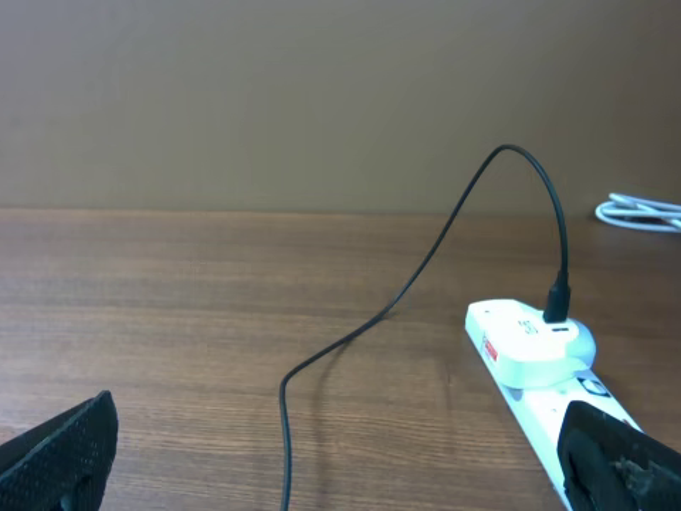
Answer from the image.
(1) If you stood facing the lens, would the charger @ [285, 440] be on your right compared to the socket @ [532, 349]?
Solution: yes
(2) Suppose the charger @ [285, 440] is moved to where the socket @ [532, 349] now sits. Which way does it go in the image, right or left?
Solution: right
